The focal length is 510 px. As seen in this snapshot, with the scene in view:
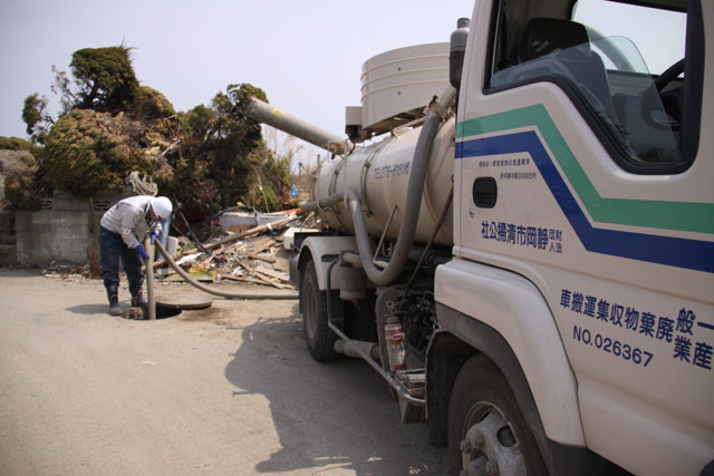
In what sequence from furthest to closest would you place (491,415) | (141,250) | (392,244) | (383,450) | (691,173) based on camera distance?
1. (141,250)
2. (392,244)
3. (383,450)
4. (491,415)
5. (691,173)

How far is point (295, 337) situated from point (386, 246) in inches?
97.9

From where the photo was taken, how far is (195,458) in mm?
3676

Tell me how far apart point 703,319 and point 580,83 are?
1.03 metres

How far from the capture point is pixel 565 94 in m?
1.98

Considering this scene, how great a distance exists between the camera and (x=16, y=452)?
371 cm

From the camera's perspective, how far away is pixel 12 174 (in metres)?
12.5

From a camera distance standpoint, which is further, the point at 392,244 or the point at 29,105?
the point at 29,105

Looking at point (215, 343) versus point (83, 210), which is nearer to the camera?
point (215, 343)

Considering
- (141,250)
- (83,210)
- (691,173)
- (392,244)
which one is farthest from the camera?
(83,210)

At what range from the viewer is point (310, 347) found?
600 centimetres

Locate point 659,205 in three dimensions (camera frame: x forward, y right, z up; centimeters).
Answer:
(156, 94, 10)

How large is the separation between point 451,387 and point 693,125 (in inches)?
73.3

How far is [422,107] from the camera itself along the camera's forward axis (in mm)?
4969

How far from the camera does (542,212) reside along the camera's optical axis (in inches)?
80.5

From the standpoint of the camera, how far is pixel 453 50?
2.79m

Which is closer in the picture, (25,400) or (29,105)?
(25,400)

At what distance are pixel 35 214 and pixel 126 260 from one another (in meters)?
5.91

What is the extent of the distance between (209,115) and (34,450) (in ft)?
35.1

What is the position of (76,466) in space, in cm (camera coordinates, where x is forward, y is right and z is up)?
(352, -195, -159)

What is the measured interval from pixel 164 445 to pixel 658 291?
11.8ft

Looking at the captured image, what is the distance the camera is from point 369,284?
5074 millimetres

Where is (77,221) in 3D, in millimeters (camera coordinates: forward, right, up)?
(11977, -6613, 396)
